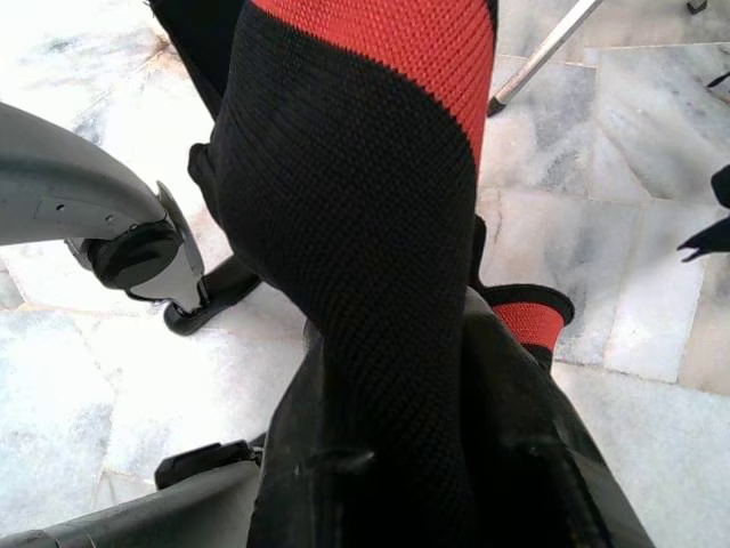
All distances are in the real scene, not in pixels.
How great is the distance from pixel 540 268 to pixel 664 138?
0.343 m

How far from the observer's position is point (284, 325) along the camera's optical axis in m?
0.750

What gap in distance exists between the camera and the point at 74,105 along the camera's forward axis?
2.902 ft

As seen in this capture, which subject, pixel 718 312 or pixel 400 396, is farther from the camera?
pixel 718 312

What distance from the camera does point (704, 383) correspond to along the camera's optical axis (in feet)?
2.372

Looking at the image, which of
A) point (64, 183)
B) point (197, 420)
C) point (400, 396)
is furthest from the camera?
point (197, 420)

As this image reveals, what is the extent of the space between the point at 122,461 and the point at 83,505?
0.099 meters

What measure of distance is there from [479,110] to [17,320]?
1.008 m

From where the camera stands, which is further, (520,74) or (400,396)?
(520,74)

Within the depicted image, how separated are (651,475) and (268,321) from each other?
63.9 cm

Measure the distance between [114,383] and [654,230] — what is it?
3.145 ft

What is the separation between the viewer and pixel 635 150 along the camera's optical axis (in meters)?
0.824

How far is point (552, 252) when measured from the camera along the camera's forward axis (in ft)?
2.568

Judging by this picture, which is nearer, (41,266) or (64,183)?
(64,183)

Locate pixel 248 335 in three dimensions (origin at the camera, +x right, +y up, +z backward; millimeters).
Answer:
(-193, -114, -749)

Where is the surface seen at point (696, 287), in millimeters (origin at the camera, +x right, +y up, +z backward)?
(549, -37, -760)

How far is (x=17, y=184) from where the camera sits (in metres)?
0.270

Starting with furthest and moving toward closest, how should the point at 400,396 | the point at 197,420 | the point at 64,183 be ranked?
1. the point at 197,420
2. the point at 64,183
3. the point at 400,396

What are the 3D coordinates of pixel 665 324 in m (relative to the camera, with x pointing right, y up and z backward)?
(0.490, -0.097, -0.747)

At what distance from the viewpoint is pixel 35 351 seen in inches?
31.91

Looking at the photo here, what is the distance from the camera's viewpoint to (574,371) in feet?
2.407

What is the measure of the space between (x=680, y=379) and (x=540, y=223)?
33.1cm

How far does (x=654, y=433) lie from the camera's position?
707mm
